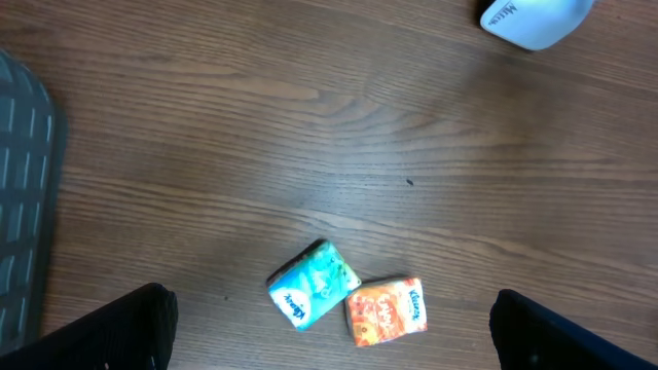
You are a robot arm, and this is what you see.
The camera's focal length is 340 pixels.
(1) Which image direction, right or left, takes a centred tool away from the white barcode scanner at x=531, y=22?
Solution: left
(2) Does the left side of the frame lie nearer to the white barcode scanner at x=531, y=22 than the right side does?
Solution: no
